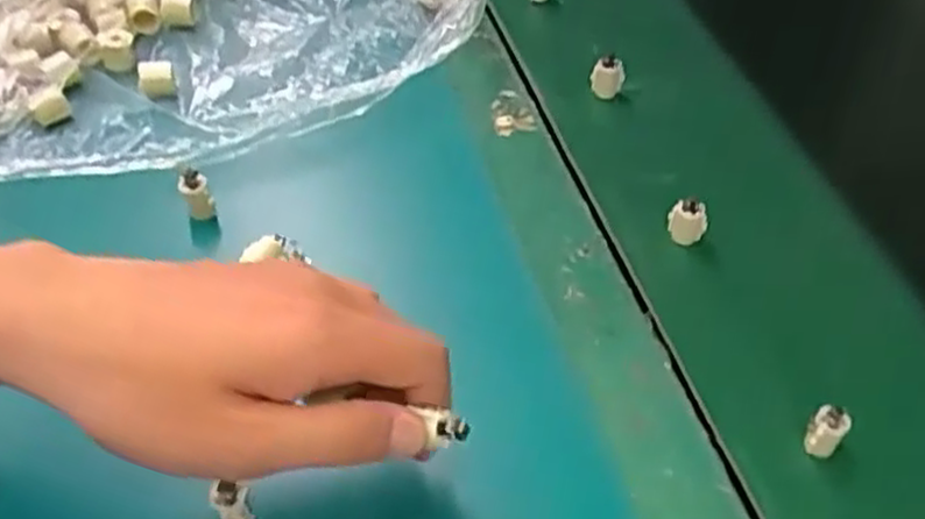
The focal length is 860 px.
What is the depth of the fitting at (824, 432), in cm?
38.6
